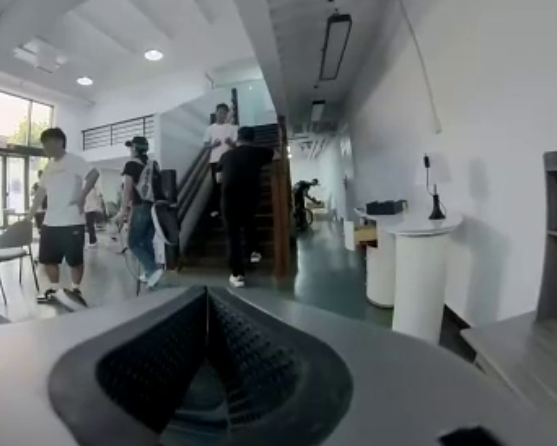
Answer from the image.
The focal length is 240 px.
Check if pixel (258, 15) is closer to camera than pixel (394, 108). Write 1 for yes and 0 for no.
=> 1
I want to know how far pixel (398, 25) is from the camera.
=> 1.70 m
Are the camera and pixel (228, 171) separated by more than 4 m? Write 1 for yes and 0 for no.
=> 0
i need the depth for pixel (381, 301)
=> 2.04 m
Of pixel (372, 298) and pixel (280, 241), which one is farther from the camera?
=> Pixel (280, 241)
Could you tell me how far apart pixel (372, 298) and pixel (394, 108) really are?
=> 1.78 m
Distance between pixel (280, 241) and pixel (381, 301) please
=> 1.17 m
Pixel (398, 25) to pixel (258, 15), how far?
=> 1.23 m
